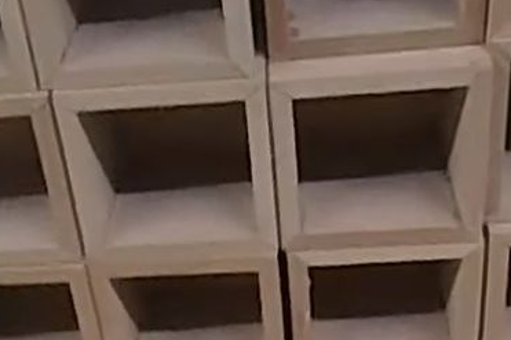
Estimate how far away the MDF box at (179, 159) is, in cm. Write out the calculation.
Endpoints: (66, 166), (271, 166)
Real size: about 6.6 cm
Size in the image = 271 - 66 = 205 px
Focal length: about 980 px
Depth = focal length * real size / size in the image = 980 * 6.6 / 205 = 31.6 cm
